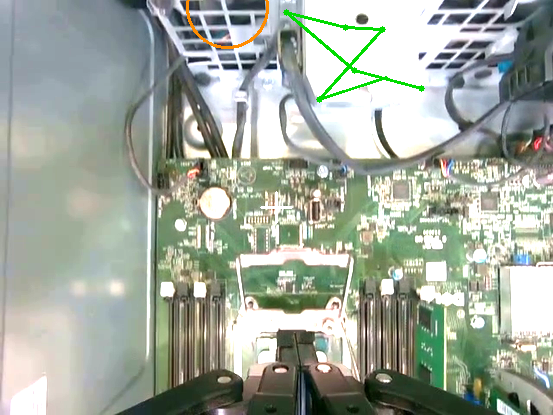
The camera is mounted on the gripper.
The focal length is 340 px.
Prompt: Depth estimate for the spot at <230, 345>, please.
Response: 223 mm

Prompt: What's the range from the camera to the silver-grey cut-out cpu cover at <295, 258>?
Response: 219 mm

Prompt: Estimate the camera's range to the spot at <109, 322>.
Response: 172 mm

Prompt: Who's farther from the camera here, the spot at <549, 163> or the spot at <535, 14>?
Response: the spot at <549, 163>

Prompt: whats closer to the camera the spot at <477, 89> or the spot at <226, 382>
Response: the spot at <226, 382>

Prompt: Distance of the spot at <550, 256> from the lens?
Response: 222 mm

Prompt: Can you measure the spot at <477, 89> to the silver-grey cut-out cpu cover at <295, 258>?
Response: 178 mm

